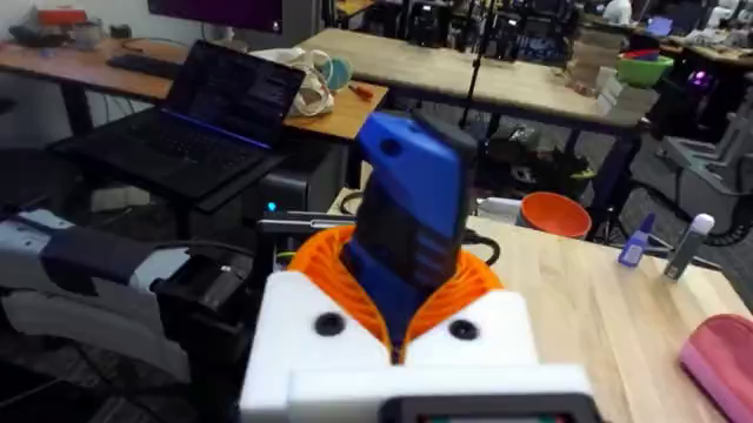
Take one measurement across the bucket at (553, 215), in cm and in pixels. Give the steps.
True size ≈ 15.1 cm
Edge pixels: (522, 205), (590, 222)
Size in the image = sqrt((590 - 522)^2 + (222 - 205)^2) = 70 px
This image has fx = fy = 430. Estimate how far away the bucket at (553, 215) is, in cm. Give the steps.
Depth = focal length * true size / size in the image = 430 * 15.1 / 70 = 92.8 cm
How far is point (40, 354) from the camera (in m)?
1.39
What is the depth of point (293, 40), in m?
2.60
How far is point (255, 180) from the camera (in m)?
0.85
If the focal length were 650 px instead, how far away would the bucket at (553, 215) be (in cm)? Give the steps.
Depth = focal length * true size / size in the image = 650 * 15.1 / 70 = 140.2 cm
